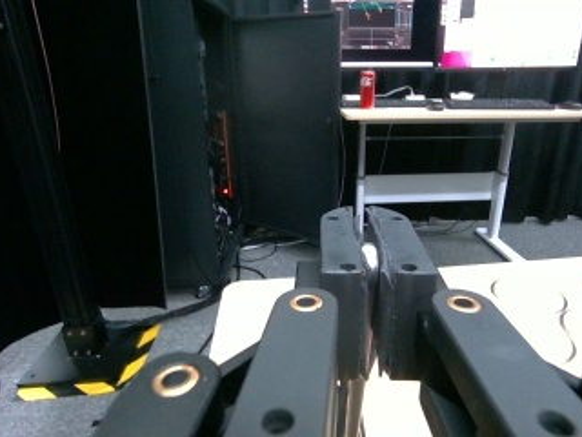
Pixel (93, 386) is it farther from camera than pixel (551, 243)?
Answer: No
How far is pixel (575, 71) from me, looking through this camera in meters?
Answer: 1.94
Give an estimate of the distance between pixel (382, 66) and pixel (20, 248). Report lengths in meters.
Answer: 1.50
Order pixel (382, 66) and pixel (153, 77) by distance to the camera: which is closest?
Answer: pixel (153, 77)
